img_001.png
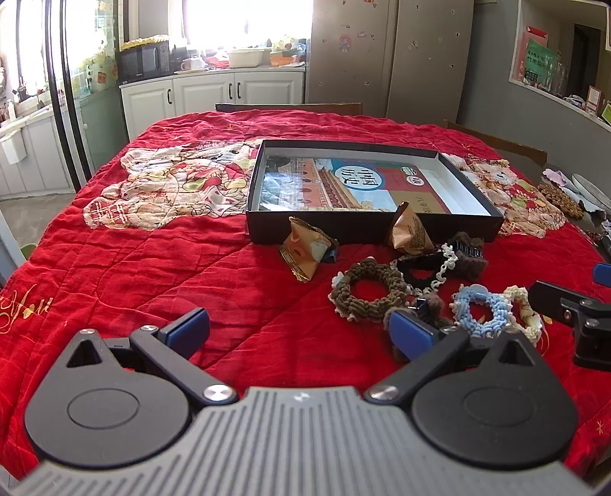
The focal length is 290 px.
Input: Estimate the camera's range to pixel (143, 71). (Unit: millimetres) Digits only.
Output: 1507
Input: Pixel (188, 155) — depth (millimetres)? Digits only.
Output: 479
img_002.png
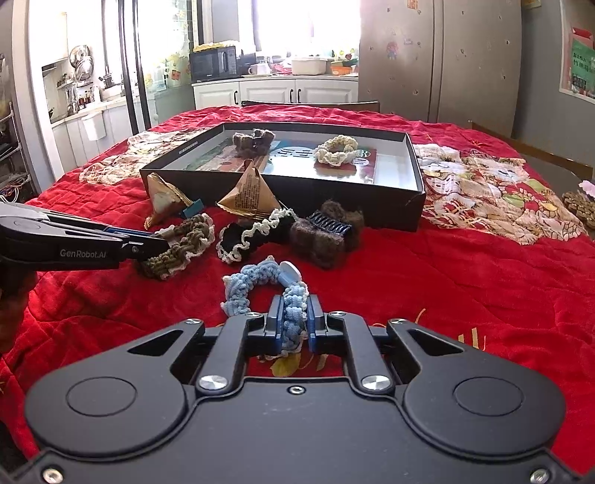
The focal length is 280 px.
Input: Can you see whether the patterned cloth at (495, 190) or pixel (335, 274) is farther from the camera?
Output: patterned cloth at (495, 190)
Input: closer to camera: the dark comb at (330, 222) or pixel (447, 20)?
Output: dark comb at (330, 222)
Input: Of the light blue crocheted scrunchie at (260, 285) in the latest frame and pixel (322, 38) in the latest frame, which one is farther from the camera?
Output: pixel (322, 38) in the latest frame
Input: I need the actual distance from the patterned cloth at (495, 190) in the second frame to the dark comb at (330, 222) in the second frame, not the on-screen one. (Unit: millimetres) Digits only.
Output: 274
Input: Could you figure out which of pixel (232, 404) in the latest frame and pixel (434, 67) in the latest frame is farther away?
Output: pixel (434, 67) in the latest frame
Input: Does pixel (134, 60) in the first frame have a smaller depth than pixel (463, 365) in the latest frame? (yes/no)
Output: no
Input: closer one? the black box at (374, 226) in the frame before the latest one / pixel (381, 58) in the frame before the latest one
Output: black box at (374, 226) in the frame before the latest one
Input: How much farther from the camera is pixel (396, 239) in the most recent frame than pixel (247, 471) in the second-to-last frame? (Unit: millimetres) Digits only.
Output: 194
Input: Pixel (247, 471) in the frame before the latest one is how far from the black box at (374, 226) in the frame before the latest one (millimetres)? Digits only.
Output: 275
